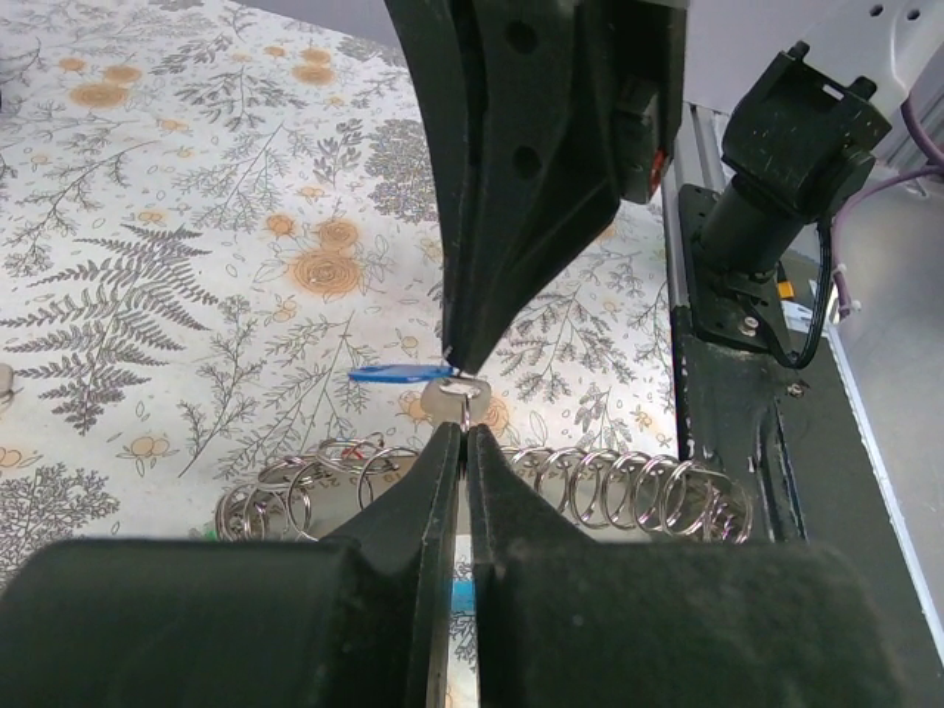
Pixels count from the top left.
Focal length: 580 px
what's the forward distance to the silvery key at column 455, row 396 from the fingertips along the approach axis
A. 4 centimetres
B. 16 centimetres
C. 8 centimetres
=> A. 4 centimetres
